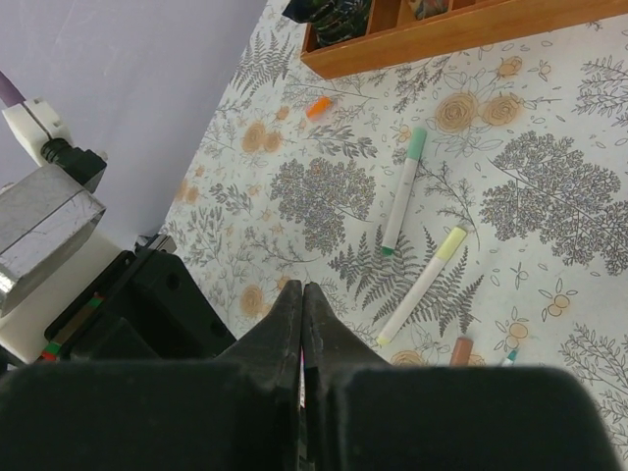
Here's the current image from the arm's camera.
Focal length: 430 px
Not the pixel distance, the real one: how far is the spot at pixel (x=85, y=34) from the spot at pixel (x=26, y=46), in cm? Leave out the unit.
7.0
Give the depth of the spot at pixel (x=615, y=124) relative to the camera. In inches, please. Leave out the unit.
12.1
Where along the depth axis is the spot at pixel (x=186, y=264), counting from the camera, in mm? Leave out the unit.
609
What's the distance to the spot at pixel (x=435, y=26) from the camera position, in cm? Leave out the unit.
37.3
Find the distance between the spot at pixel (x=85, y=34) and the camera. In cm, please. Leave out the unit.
53.9
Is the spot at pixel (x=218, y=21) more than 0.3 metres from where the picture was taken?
yes
